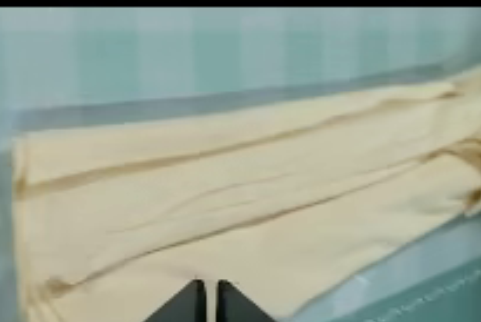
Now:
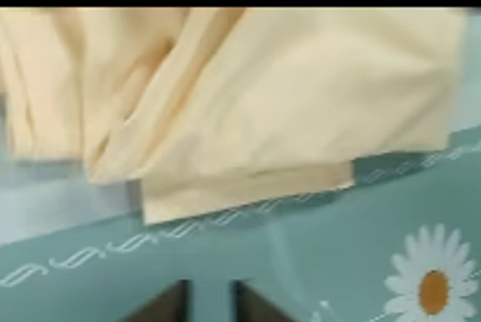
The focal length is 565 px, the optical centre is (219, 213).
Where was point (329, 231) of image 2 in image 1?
out of view
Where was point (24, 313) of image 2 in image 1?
out of view
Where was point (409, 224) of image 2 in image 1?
out of view
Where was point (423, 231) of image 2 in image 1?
out of view
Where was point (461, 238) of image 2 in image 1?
out of view
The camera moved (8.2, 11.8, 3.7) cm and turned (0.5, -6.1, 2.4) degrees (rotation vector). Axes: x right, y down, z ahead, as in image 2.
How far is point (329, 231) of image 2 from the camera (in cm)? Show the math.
Match in image 1: out of view, so can't triangulate
Depth by eye ≈ 42.4 cm
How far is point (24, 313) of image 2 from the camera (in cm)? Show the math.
Match in image 1: out of view, so can't triangulate
Depth by eye ≈ 31.0 cm
